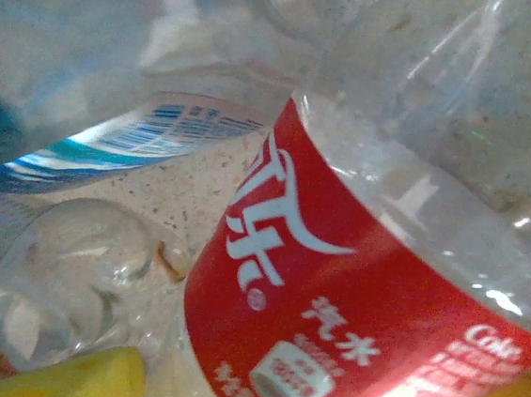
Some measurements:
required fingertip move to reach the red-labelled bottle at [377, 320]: Right by 0.9cm / up by 3.7cm / back by 2.7cm.
